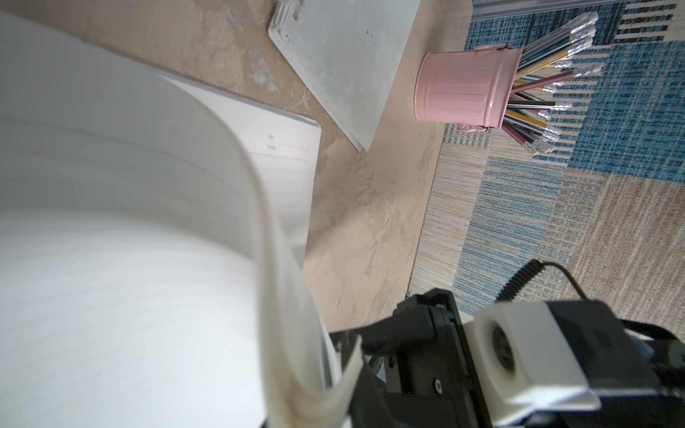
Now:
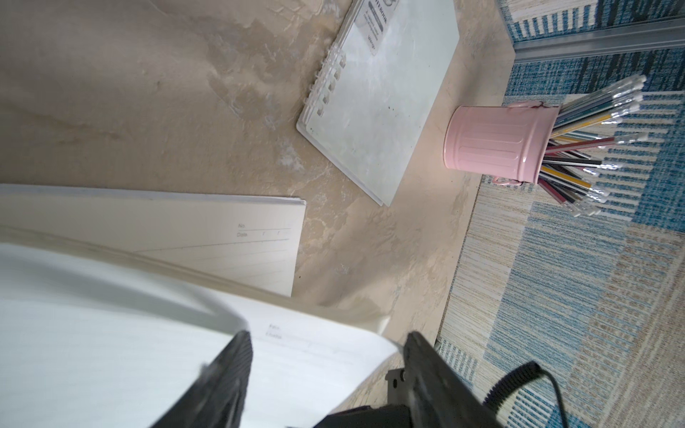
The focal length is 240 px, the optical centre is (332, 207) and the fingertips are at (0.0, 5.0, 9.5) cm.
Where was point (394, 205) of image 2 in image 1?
[371, 153]
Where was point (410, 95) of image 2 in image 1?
[386, 23]
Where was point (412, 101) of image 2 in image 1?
[388, 31]
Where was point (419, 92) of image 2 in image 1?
[394, 22]
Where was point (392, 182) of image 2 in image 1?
[371, 125]
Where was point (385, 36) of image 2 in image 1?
out of view
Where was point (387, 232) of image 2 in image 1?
[365, 182]
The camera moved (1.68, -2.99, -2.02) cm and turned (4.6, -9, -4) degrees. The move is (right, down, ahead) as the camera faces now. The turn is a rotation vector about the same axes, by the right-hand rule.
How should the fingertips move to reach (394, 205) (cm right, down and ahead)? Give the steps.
In image 1: (371, 153)
Lens distortion: small, but non-square pixels can throw off triangulation
Estimated depth ≈ 29.1 cm
Right of the camera = (x − centre x) × depth ÷ focal length = (394 − 332) × 29.1 ÷ 240 = 7.5 cm
Down from the camera = (y − centre y) × depth ÷ focal length = (205 − 207) × 29.1 ÷ 240 = -0.2 cm
From the fingertips = (right, down, depth) − fingertips = (7.5, -0.2, 29.1) − (0.0, 5.0, 9.5) = (7.5, -5.2, 19.6) cm
Between the fingers? no
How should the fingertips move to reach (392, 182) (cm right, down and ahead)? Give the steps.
In image 1: (371, 125)
Lens distortion: small, but non-square pixels can throw off triangulation
Estimated depth ≈ 26.8 cm
Right of the camera = (x − centre x) × depth ÷ focal length = (392 − 332) × 26.8 ÷ 240 = 6.7 cm
Down from the camera = (y − centre y) × depth ÷ focal length = (182 − 207) × 26.8 ÷ 240 = -2.8 cm
From the fingertips = (right, down, depth) − fingertips = (6.7, -2.8, 26.8) − (0.0, 5.0, 9.5) = (6.7, -7.8, 17.3) cm
Between the fingers? no
